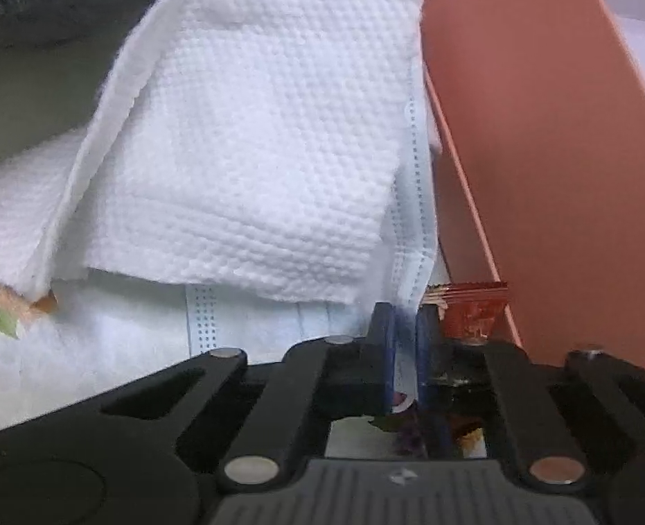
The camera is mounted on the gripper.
the white embossed paper towel seen at (x=262, y=149) camera depth: 0.158 meters
farthest of the pink box seen at (x=546, y=149) and the light-blue face mask seen at (x=297, y=322): The light-blue face mask
distance from camera to the point at (x=481, y=330): 0.188 meters
the point at (x=586, y=238) camera range: 0.152 meters
the point at (x=39, y=31) camera range: 0.117 meters
